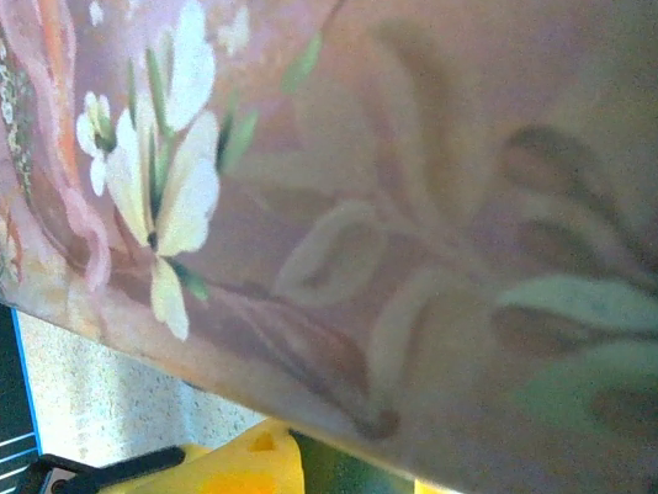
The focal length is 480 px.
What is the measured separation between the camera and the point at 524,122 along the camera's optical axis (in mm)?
46

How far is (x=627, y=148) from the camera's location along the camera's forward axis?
0.133 ft

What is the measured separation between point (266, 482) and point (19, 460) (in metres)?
0.632

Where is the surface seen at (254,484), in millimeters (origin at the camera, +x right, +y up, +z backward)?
(-11, -34, -68)

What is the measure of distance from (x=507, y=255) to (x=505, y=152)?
0.40 inches

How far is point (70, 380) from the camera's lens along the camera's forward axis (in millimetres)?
391

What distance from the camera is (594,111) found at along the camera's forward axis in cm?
4.2

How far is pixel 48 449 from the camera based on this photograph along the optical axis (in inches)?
19.09

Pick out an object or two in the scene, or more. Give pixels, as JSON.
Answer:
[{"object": "padlock", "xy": [351, 484]}]

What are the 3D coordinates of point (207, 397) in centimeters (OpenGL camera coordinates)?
(-5.8, -7.2, -22.9)

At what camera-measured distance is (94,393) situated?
352 millimetres

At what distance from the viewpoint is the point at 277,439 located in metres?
0.081

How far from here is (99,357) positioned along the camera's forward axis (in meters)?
0.331

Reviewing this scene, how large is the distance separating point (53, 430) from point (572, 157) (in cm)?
53.2
